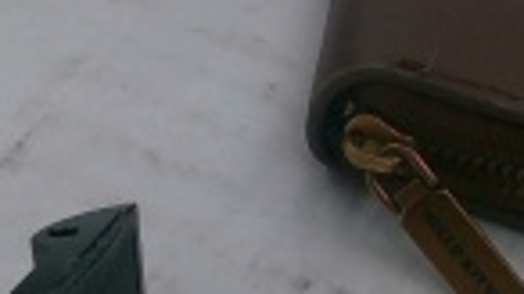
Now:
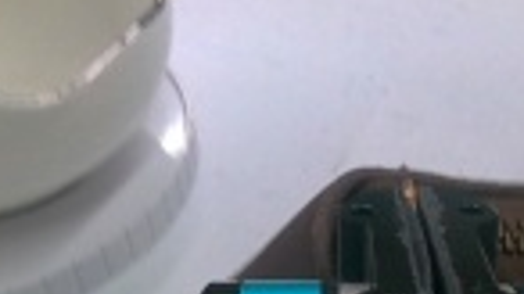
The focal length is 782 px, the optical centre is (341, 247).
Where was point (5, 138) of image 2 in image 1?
out of view
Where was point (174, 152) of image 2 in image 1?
out of view
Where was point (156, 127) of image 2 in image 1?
out of view
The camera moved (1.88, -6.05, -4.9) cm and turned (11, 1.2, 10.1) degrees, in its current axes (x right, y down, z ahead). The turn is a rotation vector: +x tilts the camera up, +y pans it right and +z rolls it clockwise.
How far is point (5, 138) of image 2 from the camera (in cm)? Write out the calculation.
Match in image 1: out of view, so can't triangulate
Depth ≈ 20.3 cm
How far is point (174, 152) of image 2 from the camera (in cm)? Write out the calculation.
Match in image 1: out of view, so can't triangulate
Depth ≈ 27.6 cm
